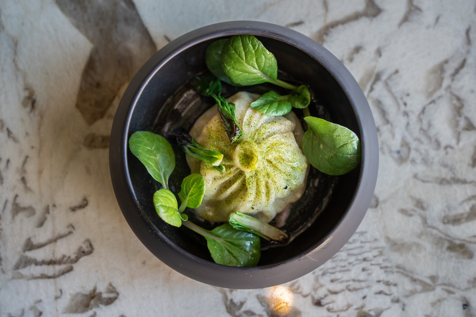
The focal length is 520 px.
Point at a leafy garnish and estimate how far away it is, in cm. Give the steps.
Location: (230, 245)
Opposite edges: (183, 224), (259, 256)
Apparent span = sqrt((259 - 183)^2 + (256 - 224)^2) = 82 px
Physical span ≈ 5.1 cm
Distance from the camera = focal length * physical span / apparent span = 520 * 5.1 / 82 = 32.3 cm
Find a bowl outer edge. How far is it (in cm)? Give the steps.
Location: (200, 264)
Opposite edges: (128, 222), (368, 106)
Apparent span = sqrt((368 - 128)^2 + (222 - 106)^2) = 267 px
Physical span ≈ 15.0 cm
Distance from the camera = focal length * physical span / apparent span = 520 * 15.0 / 267 = 29.2 cm
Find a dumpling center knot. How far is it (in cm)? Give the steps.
Location: (246, 156)
Opposite edges: (246, 140), (246, 171)
Apparent span = 171 - 140 = 31 px
Physical span ≈ 1.9 cm
Distance from the camera = focal length * physical span / apparent span = 520 * 1.9 / 31 = 31.9 cm
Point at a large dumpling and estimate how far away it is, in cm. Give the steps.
Location: (250, 163)
Opposite edges: (245, 212), (257, 95)
Apparent span = sqrt((257 - 245)^2 + (212 - 95)^2) = 118 px
Physical span ≈ 7.6 cm
Distance from the camera = focal length * physical span / apparent span = 520 * 7.6 / 118 = 33.5 cm
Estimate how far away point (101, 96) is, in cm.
36.0
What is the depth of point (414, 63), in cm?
36.7
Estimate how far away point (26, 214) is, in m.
0.357
